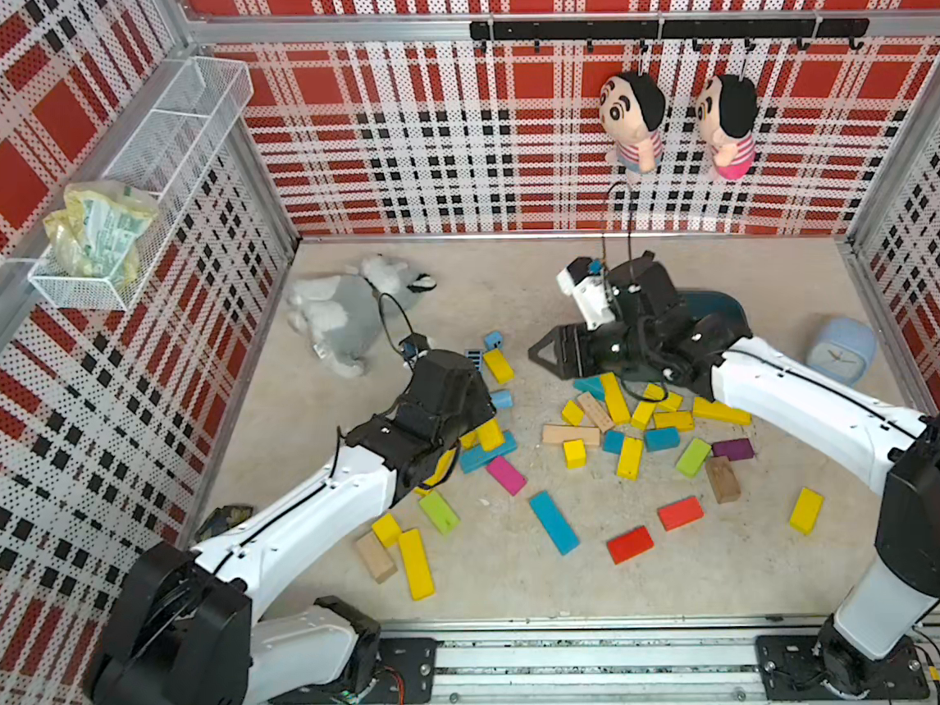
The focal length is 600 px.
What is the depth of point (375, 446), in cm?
59.9
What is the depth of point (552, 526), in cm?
87.3
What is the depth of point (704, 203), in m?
1.25
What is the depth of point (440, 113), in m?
1.06
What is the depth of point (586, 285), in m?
0.75
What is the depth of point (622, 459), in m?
0.92
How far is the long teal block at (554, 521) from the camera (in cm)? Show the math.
Edge pixels: (534, 492), (574, 550)
Physical size: about 10.0 cm
Apparent size = sqrt((574 - 534)^2 + (550 - 492)^2) = 70 px
Depth = focal length * physical size / apparent size = 600 * 10.0 / 70 = 85.7 cm
